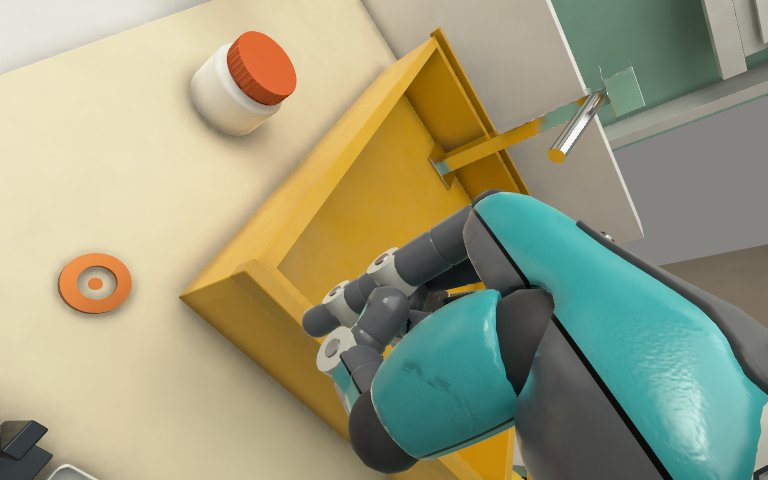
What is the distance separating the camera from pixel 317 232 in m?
0.733

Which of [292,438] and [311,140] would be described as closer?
[292,438]

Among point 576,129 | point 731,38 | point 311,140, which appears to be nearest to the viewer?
point 311,140

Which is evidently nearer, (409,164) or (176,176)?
(176,176)

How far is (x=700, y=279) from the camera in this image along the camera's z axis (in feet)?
7.790

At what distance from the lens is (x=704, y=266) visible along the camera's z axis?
2.421 m

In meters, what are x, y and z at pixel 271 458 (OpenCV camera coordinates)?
(-0.161, 0.313, 0.567)

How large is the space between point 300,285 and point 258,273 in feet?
0.857

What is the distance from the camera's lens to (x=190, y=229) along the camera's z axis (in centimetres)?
56.7

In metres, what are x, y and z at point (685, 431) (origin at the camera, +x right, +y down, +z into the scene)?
(0.029, 0.019, 0.038)

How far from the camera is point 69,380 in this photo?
1.374ft

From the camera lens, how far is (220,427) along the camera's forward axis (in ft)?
1.721

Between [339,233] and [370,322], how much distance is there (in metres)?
0.697

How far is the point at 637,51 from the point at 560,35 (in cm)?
91.7

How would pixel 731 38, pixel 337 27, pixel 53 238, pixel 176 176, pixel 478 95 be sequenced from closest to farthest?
1. pixel 53 238
2. pixel 176 176
3. pixel 337 27
4. pixel 478 95
5. pixel 731 38

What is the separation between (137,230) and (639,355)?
582mm

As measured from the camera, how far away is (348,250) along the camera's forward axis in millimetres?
786

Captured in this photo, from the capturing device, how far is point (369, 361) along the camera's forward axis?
81 mm

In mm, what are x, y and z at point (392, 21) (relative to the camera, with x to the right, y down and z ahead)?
(25, -642, 1164)

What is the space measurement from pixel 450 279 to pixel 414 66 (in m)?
0.899

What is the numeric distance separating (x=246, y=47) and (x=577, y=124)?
71.0 cm

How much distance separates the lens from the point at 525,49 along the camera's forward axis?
1103 mm

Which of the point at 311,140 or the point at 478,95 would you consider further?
the point at 478,95
